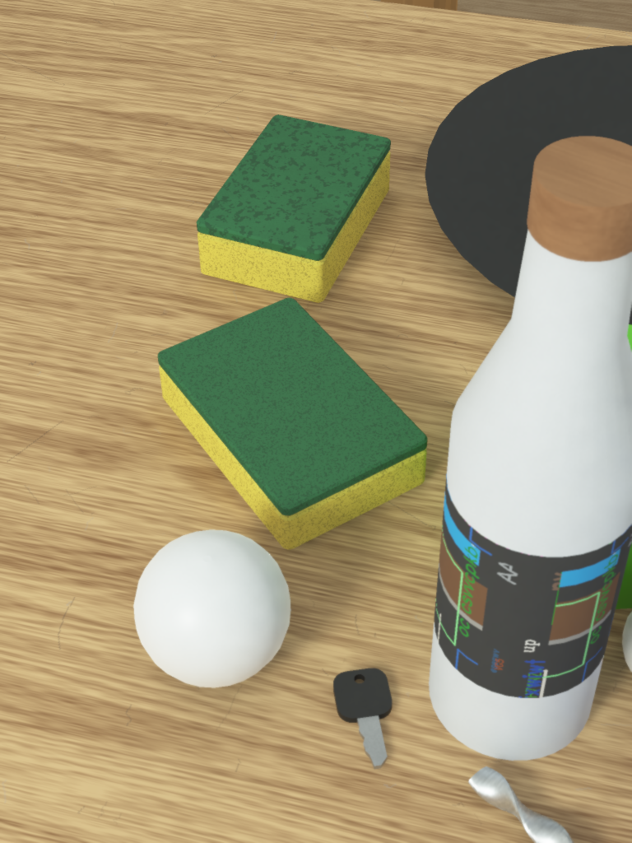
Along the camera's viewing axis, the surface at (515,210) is 69.8 centimeters out.
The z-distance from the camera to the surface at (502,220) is 68.7 centimeters.
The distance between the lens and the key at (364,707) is 50.0 centimeters.
